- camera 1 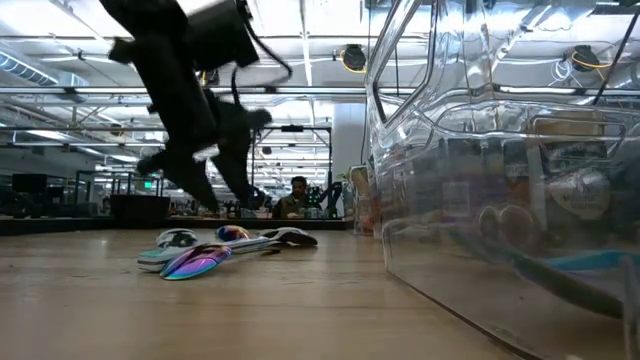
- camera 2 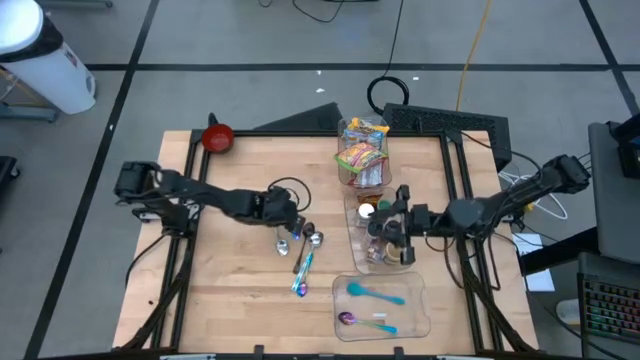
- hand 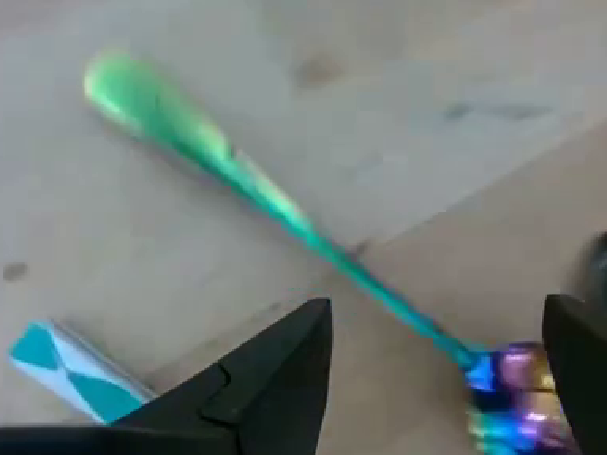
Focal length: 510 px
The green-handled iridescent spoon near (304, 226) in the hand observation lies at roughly 13.8 cm from the camera.
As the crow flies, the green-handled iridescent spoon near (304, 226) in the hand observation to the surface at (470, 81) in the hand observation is 6.6 cm.
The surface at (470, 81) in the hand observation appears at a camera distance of 14.6 cm.
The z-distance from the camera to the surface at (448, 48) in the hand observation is 14.6 cm.
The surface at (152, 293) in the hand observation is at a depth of 13.8 cm.
